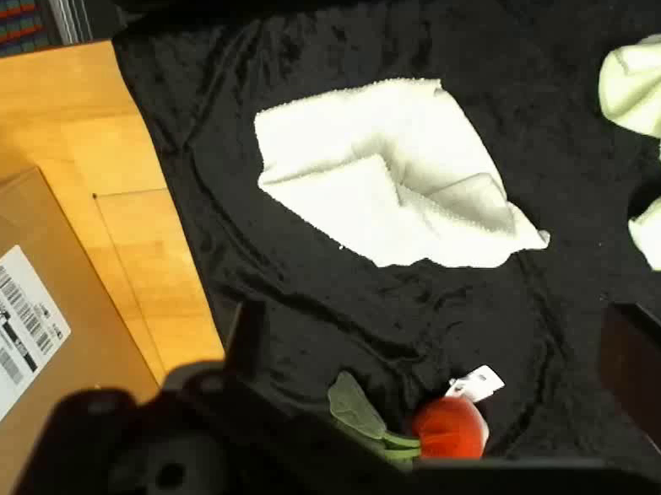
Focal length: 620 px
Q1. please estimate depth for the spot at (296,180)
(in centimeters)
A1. About 54.5 cm

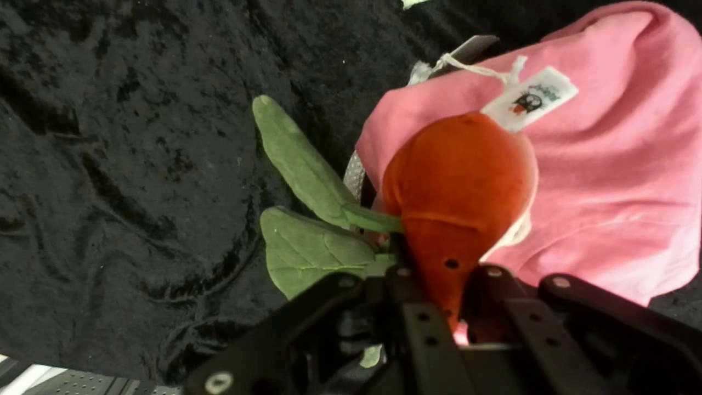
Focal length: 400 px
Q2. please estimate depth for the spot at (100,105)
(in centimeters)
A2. About 28.2 cm

